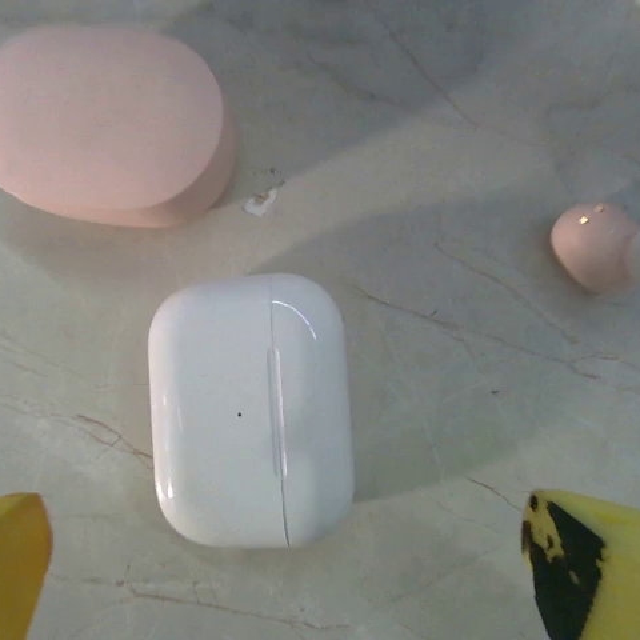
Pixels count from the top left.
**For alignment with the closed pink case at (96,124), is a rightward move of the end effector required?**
no

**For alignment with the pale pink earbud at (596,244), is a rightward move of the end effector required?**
yes

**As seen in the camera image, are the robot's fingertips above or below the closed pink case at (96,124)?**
below

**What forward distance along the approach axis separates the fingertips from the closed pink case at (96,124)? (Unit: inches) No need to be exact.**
2 inches

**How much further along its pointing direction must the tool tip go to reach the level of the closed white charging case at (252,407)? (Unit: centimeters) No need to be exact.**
2 centimeters

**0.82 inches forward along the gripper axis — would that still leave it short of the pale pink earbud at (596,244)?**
yes

